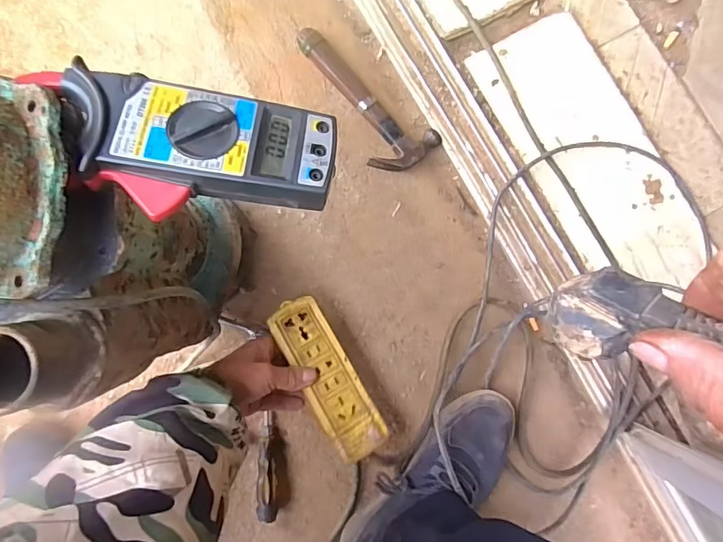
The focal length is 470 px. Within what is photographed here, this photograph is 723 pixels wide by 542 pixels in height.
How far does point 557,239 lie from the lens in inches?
27.71

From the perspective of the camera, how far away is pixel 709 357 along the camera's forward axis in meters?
0.155

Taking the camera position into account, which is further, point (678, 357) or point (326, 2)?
point (326, 2)

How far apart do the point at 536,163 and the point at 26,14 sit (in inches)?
30.58

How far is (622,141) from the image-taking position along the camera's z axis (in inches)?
28.37

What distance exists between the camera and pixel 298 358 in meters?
0.543

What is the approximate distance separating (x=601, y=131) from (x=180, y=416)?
27.77 inches

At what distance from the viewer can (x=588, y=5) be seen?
29.27 inches

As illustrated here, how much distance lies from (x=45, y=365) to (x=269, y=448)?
1.272 feet

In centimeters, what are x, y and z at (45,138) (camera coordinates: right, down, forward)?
(-18.3, -7.7, 27.0)

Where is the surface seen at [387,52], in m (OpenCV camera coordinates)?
(0.040, -0.340, 0.714)

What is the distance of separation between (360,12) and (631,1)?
458 mm

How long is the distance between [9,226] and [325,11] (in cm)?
60.9

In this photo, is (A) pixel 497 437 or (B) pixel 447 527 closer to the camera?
(B) pixel 447 527

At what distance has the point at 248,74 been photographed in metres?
0.653

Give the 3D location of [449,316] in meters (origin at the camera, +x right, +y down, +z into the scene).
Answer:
(0.125, 0.064, 0.668)

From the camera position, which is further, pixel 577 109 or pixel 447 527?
pixel 577 109

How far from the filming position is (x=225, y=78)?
0.648 meters

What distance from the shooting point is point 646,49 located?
2.453 ft

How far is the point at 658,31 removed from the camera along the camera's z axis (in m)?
0.753

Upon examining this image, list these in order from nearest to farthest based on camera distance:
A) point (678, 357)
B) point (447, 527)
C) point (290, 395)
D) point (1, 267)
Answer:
point (678, 357) → point (1, 267) → point (447, 527) → point (290, 395)

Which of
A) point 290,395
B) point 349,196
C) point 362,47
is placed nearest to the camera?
point 290,395

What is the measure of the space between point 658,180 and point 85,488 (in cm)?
82.0
